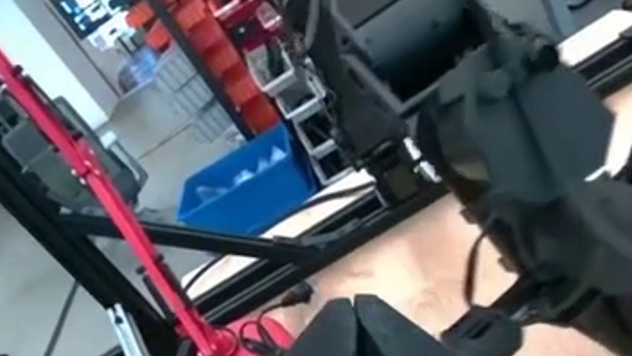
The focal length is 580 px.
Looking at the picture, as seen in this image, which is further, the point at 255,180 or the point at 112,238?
the point at 255,180

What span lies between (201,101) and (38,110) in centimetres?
271.0

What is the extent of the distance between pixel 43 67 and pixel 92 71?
0.375m

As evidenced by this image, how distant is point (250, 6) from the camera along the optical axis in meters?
2.531

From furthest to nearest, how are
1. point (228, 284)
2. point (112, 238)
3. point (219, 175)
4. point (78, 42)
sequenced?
1. point (78, 42)
2. point (219, 175)
3. point (228, 284)
4. point (112, 238)

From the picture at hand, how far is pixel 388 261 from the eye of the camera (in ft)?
2.187

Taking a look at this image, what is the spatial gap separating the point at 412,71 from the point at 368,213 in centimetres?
43.1

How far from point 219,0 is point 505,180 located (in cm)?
244.7

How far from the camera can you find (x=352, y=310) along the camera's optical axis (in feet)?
0.318

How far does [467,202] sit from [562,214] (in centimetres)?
6.2

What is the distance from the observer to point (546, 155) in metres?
0.273

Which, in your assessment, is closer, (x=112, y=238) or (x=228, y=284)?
(x=112, y=238)

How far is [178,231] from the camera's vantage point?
0.678 metres

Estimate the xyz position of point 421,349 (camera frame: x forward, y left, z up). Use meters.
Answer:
(0.080, -0.015, -0.024)

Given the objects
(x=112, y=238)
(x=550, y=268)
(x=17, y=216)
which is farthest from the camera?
(x=112, y=238)

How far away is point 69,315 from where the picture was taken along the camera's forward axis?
3.235m

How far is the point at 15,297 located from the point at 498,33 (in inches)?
155.15

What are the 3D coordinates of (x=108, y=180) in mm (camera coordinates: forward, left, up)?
(596, 215, -3)

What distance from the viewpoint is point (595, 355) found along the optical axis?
43.3 centimetres

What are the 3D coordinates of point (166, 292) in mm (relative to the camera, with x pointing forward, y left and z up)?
(588, 155, -118)

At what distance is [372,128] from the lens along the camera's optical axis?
65.4 centimetres

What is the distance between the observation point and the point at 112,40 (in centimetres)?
474.8

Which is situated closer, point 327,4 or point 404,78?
point 404,78
